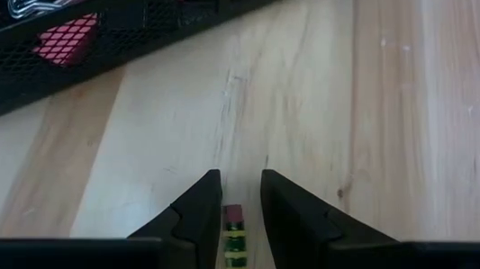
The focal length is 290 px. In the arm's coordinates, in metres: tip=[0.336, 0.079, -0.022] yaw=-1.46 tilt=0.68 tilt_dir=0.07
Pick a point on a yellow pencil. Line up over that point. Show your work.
Yellow pencil: at (234, 248)
Where the gripper would land: (241, 186)
Gap right in the picture ≈ -0.004 m
Gap up in the picture ≈ -0.023 m
Picture right, in the arm's axes = (cos(yaw), sin(yaw)) = (cos(-1.46), sin(-1.46)) = (0.111, -0.994)
Picture up, in the arm's axes = (-sin(yaw), cos(yaw)) = (0.994, 0.111)
Move = gap right × picture right + gap up × picture up = -0.004 × (0.111, -0.994) + (-0.023) × (0.994, 0.111) = (-0.023, 0.001) m
Goal = tip + move = (0.336, 0.079) + (-0.023, 0.001) = (0.313, 0.080) m
Distance to move = √((-0.023)² + 0.001²) = 0.023 m
Lined up already (within 0.02 m)? 0.023 ≥ 0.02, so no
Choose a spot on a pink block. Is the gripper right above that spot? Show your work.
Pink block: at (65, 39)
Where the gripper would land: (241, 186)
Gap right in the picture ≈ -0.069 m
Gap up in the picture ≈ 0.056 m
Picture right, in the arm's axes = (cos(yaw), sin(yaw)) = (cos(-1.46), sin(-1.46)) = (0.111, -0.994)
Picture up, in the arm's axes = (-sin(yaw), cos(yaw)) = (0.994, 0.111)
Move = gap right × picture right + gap up × picture up = -0.069 × (0.111, -0.994) + 0.056 × (0.994, 0.111) = (0.048, 0.075) m
Goal = tip + move = (0.336, 0.079) + (0.048, 0.075) = (0.384, 0.154) m
Distance to move = √(0.048² + 0.075²) = 0.089 m
Lined up (within 0.02 m)? 0.089 ≥ 0.02, so no
